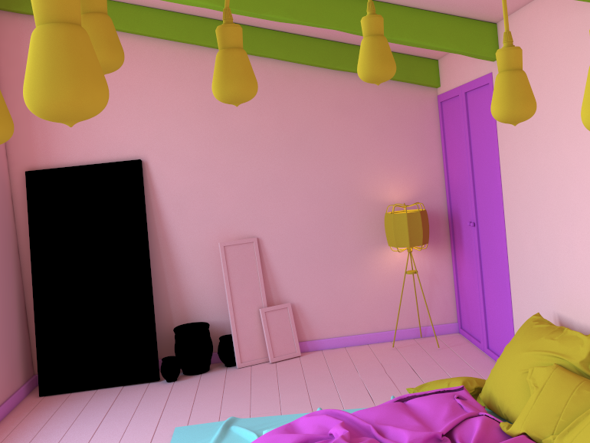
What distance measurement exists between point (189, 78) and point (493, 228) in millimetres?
3396

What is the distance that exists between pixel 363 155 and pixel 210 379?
276 cm

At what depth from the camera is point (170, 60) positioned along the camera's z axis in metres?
7.00

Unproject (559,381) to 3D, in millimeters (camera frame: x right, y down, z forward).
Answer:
(1468, 886, 3739)

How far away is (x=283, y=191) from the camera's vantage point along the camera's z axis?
716cm

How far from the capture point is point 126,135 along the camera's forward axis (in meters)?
7.02

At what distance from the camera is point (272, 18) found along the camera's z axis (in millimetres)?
5227

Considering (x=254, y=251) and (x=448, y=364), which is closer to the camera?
(x=448, y=364)

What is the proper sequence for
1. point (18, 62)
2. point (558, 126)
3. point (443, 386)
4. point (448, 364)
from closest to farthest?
point (558, 126) → point (443, 386) → point (448, 364) → point (18, 62)

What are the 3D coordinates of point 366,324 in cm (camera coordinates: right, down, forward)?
(77, 111, 731)

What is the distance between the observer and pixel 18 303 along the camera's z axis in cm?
687

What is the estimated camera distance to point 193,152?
23.2 feet

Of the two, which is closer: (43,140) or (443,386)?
(443,386)

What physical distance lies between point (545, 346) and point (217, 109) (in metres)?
4.23

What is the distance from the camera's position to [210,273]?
282 inches

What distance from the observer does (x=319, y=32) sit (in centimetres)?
668

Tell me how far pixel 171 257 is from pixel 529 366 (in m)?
4.11

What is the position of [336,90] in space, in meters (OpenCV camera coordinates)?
(0.44, -1.38, 7.12)

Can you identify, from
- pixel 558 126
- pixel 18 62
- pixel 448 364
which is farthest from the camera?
pixel 18 62

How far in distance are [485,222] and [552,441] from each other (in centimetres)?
290

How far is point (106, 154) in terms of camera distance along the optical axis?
7025 millimetres

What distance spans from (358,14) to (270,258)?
2905 mm
